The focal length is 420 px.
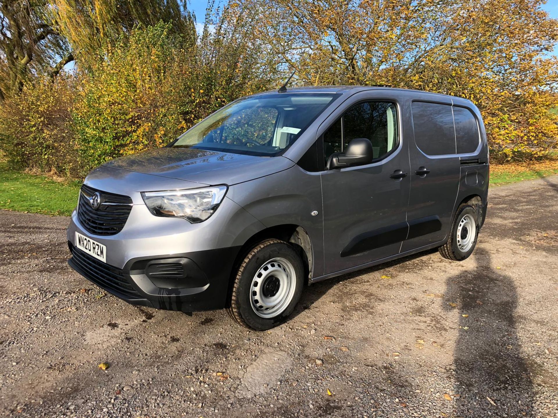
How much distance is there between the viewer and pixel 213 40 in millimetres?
9727

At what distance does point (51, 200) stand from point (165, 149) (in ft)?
21.4

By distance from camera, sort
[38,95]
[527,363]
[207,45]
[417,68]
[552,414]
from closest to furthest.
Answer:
1. [552,414]
2. [527,363]
3. [207,45]
4. [38,95]
5. [417,68]

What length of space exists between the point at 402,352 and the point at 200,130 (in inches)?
116

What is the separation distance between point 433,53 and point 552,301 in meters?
13.6

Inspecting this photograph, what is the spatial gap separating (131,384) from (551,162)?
23389 millimetres

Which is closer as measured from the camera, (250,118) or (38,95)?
(250,118)

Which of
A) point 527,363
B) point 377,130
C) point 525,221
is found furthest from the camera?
point 525,221

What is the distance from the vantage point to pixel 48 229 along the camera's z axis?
6.66m

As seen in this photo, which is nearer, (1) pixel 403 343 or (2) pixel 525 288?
(1) pixel 403 343

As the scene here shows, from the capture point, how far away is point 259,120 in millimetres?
4129

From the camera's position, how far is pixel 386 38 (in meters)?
14.6

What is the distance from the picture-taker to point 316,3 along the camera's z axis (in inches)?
595

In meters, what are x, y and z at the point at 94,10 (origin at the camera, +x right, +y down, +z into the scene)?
(-6.00, -6.48, 13.66)

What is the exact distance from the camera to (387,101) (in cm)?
424

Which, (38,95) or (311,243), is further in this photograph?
(38,95)

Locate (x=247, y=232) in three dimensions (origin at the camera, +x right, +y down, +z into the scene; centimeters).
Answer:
(-23, 17, 308)

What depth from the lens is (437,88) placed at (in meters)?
16.8

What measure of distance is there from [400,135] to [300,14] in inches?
509

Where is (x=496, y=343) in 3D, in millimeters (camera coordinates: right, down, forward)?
(1753, 1087, 3383)

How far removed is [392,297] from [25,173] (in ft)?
45.7

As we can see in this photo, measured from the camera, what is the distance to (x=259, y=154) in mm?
3459

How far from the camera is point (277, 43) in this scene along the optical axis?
15.9 metres
